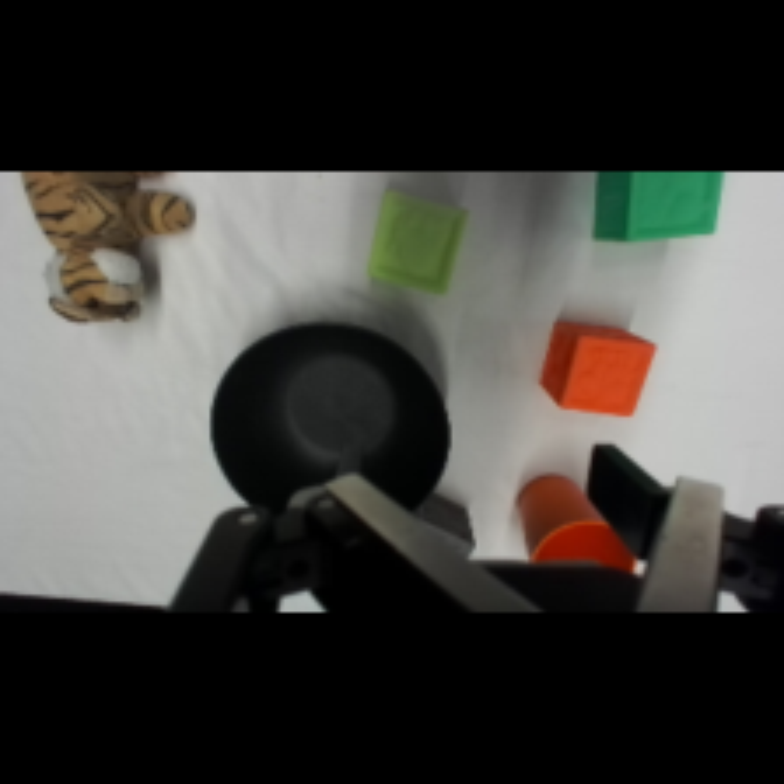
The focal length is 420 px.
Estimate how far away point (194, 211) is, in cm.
31.7
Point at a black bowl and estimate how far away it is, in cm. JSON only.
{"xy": [302, 407], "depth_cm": 36.8}
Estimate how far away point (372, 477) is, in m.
0.38
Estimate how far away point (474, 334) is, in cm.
34.5
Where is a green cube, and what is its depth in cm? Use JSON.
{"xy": [631, 204], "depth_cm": 26.3}
